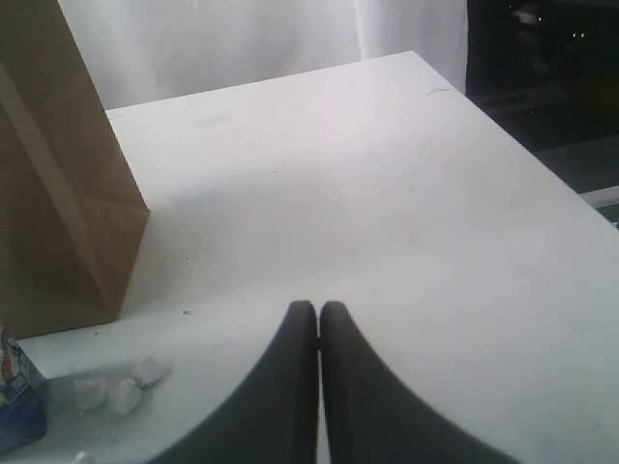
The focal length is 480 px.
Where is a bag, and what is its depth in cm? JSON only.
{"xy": [73, 213], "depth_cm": 32.5}
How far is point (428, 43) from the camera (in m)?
0.765
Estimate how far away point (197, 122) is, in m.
0.621
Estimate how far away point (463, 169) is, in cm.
45.0
